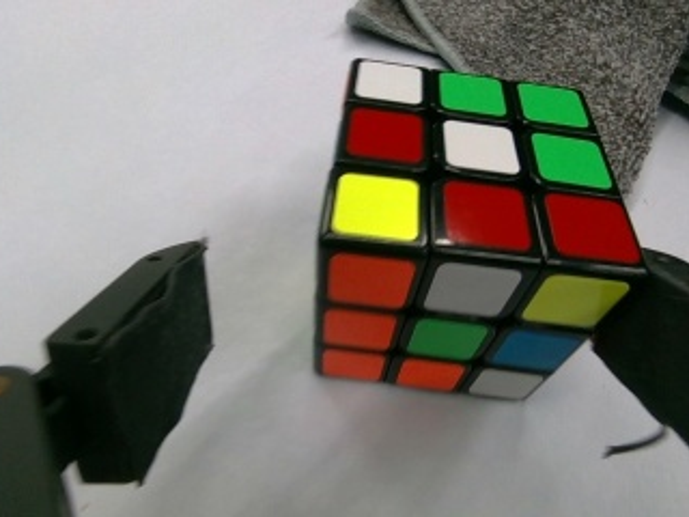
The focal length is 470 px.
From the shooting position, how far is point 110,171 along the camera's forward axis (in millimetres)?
162

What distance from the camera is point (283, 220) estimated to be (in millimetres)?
154

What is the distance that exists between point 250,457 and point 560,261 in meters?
0.08

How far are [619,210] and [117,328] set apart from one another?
0.276ft

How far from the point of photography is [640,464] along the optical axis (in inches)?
4.54

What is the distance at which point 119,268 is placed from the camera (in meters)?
0.14

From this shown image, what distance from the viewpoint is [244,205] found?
157mm

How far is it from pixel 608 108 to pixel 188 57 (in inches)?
6.89

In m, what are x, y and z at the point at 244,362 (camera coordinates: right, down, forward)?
(-0.026, 0.028, 0.124)

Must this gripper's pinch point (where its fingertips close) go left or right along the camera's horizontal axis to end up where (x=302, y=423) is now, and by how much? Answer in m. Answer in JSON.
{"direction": "left", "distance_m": 0.023}

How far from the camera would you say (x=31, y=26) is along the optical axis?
0.21 m

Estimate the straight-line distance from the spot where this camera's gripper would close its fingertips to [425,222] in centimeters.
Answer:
3.6

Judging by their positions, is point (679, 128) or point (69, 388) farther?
point (679, 128)

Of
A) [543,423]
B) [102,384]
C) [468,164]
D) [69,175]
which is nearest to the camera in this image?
[102,384]

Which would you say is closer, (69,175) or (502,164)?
(502,164)

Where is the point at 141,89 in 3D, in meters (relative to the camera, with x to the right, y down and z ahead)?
(-0.082, -0.069, 0.191)

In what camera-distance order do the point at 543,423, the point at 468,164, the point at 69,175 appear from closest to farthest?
the point at 468,164, the point at 543,423, the point at 69,175

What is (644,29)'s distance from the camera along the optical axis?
0.18m

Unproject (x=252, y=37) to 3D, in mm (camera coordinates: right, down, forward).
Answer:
(-43, -104, 220)

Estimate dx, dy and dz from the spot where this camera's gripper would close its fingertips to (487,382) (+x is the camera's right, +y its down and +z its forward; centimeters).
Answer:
(2.3, 2.9, 0.5)

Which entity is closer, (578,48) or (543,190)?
(543,190)

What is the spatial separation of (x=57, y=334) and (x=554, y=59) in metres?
0.20

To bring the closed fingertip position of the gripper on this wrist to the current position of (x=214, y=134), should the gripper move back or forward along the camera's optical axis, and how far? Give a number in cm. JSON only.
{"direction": "forward", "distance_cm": 6.6}

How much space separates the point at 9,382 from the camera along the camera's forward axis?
0.06 metres

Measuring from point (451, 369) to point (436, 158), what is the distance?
5.4cm

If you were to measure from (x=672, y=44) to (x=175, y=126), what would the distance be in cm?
19.8

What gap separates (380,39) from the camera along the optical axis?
0.743 feet
